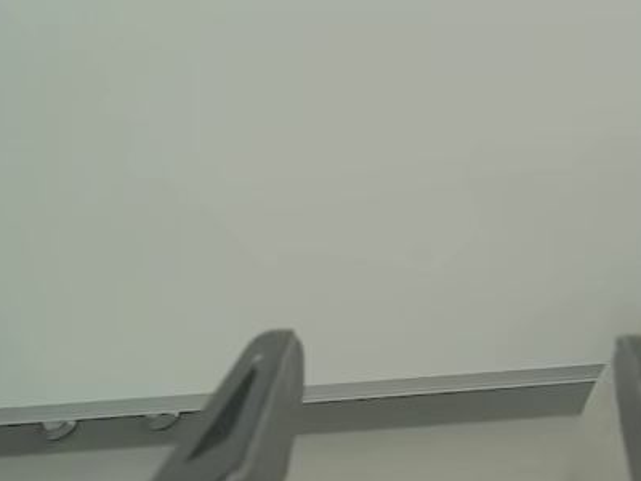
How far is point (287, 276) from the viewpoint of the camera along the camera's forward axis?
666 millimetres

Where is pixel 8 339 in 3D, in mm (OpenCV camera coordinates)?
(-269, 88, 721)

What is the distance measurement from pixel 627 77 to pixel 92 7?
0.377 m

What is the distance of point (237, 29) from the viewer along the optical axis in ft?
1.852

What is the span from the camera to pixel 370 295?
667mm

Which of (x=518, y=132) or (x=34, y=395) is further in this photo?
(x=34, y=395)

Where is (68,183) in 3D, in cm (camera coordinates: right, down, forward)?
(-19.1, -4.2, 63.7)

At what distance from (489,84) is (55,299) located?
0.402 meters

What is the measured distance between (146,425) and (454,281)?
1.231 ft

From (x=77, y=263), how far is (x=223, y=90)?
7.92 inches

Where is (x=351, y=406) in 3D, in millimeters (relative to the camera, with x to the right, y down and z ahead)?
(34, 173, 807)

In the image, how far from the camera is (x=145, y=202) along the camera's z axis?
0.640 meters

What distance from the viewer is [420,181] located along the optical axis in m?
0.610

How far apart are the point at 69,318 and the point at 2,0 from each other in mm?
265

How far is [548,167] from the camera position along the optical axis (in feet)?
1.951

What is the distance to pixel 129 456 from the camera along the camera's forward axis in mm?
796

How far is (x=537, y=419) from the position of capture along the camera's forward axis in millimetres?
742

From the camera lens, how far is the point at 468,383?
70.9cm

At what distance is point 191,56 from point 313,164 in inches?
4.54

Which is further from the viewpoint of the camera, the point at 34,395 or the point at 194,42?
the point at 34,395
